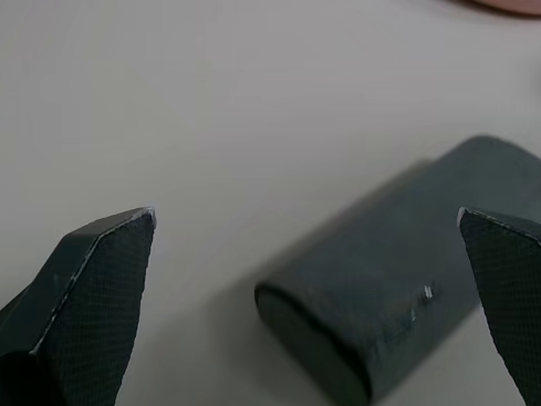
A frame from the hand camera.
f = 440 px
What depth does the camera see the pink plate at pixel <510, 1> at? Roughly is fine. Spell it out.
Sixteen inches.

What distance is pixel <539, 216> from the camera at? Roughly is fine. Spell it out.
Eight inches.

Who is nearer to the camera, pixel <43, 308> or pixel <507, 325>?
Pixel <43, 308>.

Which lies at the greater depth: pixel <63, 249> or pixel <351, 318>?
Pixel <351, 318>.

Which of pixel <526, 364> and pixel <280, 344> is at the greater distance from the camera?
Pixel <280, 344>.

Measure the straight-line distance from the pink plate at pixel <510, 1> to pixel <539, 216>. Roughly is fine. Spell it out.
Twelve inches.

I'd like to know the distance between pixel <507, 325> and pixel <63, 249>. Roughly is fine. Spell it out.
Three inches.

